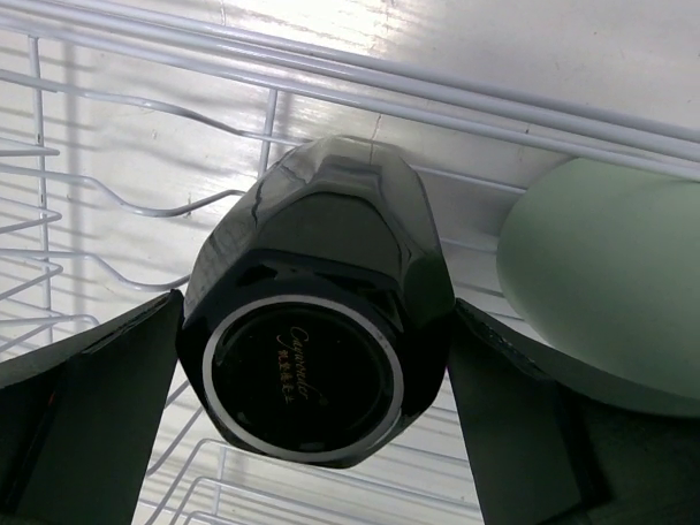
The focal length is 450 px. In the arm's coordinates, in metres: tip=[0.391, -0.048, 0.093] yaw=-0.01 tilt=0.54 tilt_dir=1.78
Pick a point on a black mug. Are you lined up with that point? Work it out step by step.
Black mug: at (303, 375)
Spot straight below the gripper: (312, 305)
Offset right in the picture ≈ 0.006 m
Offset up in the picture ≈ 0.005 m, ignoring height (the point only appears below the landing spot because of the viewpoint)
Picture right, in the arm's axes = (cos(yaw), sin(yaw)) = (cos(-0.01), sin(-0.01)) = (1.000, -0.010)
Picture up, in the arm's axes = (-sin(yaw), cos(yaw)) = (0.010, 1.000)
Move = offset right * picture right + offset up * picture up = 0.006 * (1.000, -0.010) + 0.005 * (0.010, 1.000) = (0.006, 0.005) m
Goal = tip + move = (0.391, -0.048) + (0.006, 0.005) = (0.397, -0.043) m
Distance to move = sqrt(0.006^2 + 0.005^2) = 0.008 m
Lined up (within 0.02 m)? 0.008 < 0.02, so yes
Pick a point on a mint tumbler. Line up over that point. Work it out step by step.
Mint tumbler: at (596, 284)
Spot straight below the gripper: (312, 305)
Offset right in the picture ≈ 0.087 m
Offset up in the picture ≈ 0.013 m
Picture right, in the arm's axes = (cos(yaw), sin(yaw)) = (cos(-0.01), sin(-0.01)) = (1.000, -0.010)
Picture up, in the arm's axes = (-sin(yaw), cos(yaw)) = (0.010, 1.000)
Move = offset right * picture right + offset up * picture up = 0.087 * (1.000, -0.010) + 0.013 * (0.010, 1.000) = (0.087, 0.012) m
Goal = tip + move = (0.391, -0.048) + (0.087, 0.012) = (0.478, -0.036) m
Distance to move = sqrt(0.087^2 + 0.012^2) = 0.088 m
Already lined up (within 0.02 m)? 0.088 >= 0.02, so no
